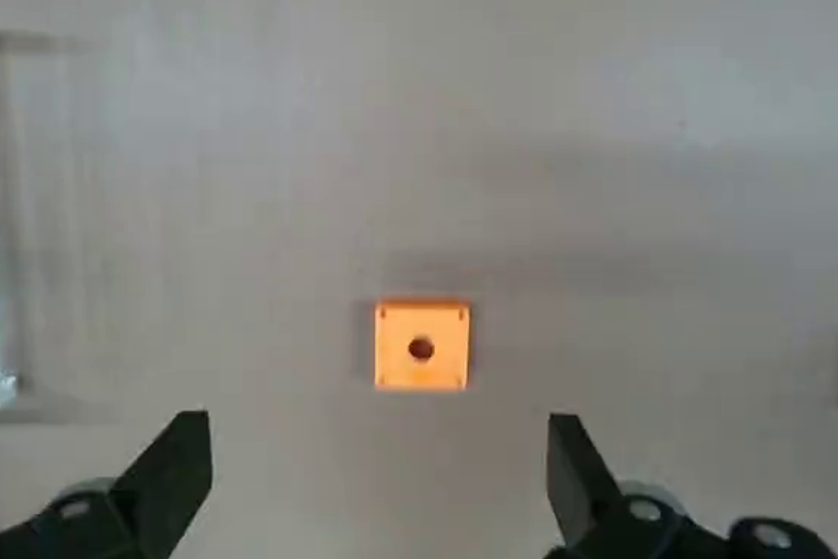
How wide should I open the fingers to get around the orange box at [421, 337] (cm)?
7.7

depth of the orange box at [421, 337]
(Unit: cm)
48.5

